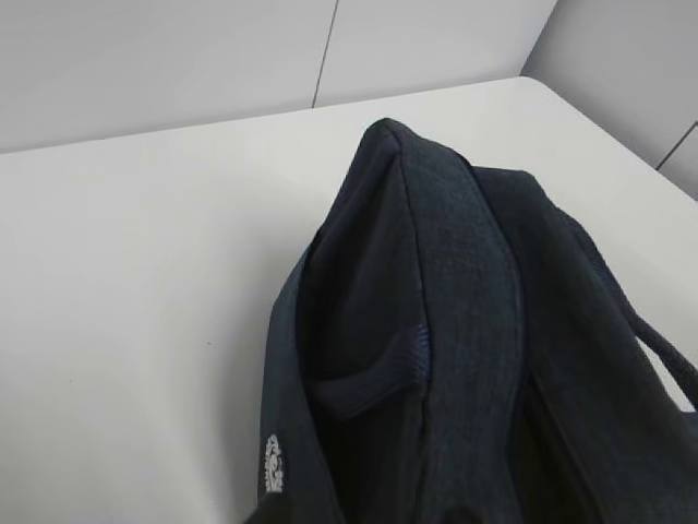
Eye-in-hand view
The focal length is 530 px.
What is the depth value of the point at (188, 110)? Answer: 0.521 meters
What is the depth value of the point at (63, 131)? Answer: 0.463 meters
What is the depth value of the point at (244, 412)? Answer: 0.348 meters
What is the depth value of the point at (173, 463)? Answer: 0.318 meters
